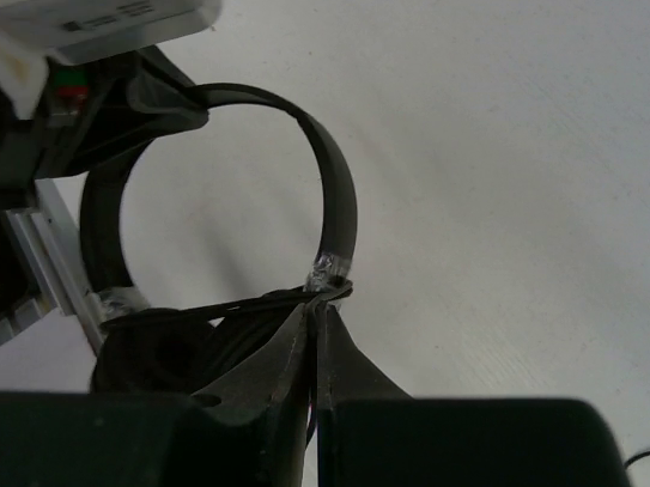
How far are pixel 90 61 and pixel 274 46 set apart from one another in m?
0.350

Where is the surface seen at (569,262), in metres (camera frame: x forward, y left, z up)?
(0.336, -0.178, -0.014)

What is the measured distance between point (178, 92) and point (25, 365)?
315 millimetres

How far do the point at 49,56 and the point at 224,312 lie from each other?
0.128 meters

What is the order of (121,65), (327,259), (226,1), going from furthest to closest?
(226,1)
(327,259)
(121,65)

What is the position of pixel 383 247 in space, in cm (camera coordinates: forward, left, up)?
(36.7, -4.6, -0.3)

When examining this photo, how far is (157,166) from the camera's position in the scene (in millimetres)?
431

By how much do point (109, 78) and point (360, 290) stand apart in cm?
25.6

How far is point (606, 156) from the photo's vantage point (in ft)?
1.158

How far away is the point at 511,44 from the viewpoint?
39.6 centimetres

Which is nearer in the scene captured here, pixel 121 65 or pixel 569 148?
pixel 121 65

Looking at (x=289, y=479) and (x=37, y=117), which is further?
(x=37, y=117)

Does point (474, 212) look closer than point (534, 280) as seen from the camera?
No

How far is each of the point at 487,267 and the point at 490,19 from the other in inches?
8.70

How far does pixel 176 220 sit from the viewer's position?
16.18 inches

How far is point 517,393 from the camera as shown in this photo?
317 mm

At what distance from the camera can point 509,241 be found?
1.145 ft

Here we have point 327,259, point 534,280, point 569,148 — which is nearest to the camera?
point 327,259

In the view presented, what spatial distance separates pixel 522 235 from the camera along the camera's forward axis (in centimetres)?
34.8

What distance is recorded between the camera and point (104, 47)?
4.52 inches

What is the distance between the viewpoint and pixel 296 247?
0.382 m

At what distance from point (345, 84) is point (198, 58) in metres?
0.150

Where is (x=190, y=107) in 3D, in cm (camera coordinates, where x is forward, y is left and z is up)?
(22.6, 6.4, 6.5)
